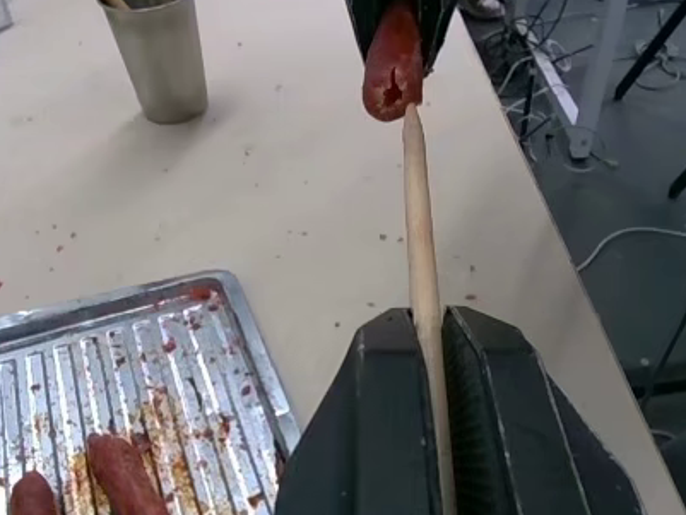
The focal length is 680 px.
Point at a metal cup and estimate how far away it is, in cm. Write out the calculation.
Location: (159, 45)
Endpoints: (120, 54), (199, 43)
Apparent span = √((199 - 120)² + (54 - 43)²) = 80 px
Actual span ≈ 5.4 cm
Depth = focal length · actual span / apparent span = 680 · 5.4 / 80 = 45.9 cm
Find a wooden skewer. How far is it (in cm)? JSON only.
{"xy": [419, 254], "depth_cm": 10.7}
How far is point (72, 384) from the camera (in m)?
0.31
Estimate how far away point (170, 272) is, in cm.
37.2
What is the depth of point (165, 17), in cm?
43.6
